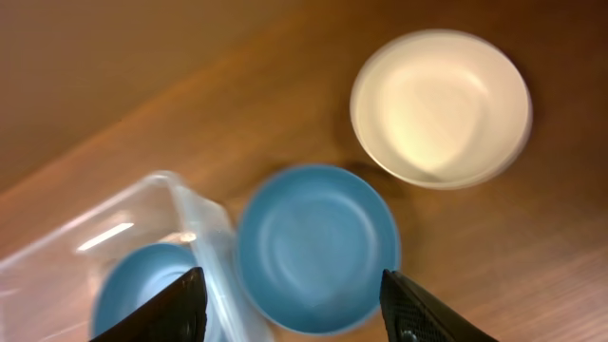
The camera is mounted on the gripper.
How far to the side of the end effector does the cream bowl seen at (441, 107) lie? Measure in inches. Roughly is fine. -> right: 7
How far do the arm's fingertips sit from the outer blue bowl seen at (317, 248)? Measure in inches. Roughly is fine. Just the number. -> 13
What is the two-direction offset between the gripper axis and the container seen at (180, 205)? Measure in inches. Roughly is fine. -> left: 5; down: 4
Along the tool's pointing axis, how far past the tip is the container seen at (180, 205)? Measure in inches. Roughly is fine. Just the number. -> 8
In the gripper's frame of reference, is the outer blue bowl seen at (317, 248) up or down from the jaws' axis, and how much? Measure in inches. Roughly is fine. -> down: 8
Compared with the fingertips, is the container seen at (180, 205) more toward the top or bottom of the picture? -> top
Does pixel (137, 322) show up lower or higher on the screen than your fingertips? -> lower
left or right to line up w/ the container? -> left
